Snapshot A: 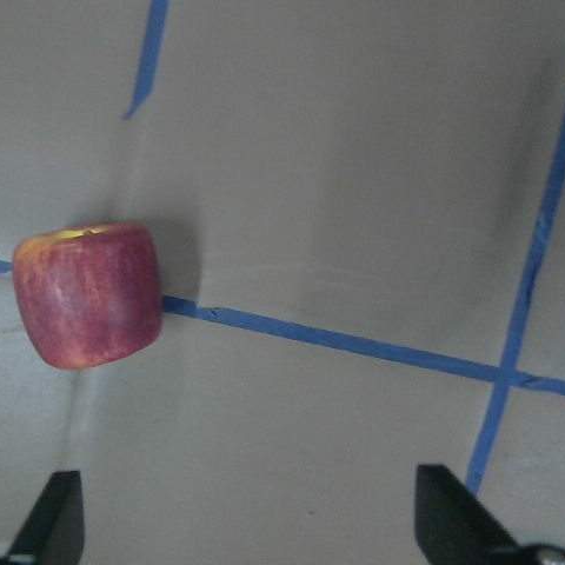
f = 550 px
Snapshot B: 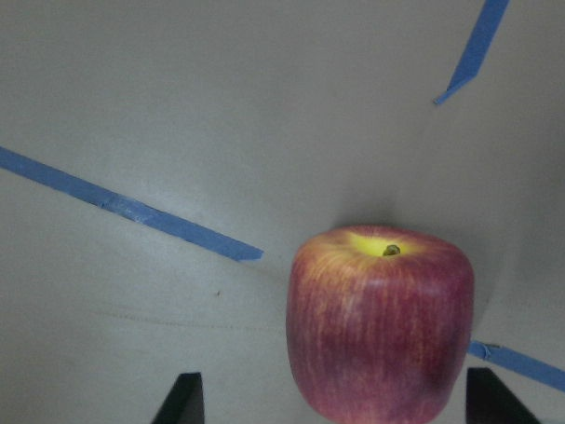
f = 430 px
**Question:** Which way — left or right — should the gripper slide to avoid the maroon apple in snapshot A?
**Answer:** right

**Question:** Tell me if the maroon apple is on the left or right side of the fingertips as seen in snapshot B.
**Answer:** right

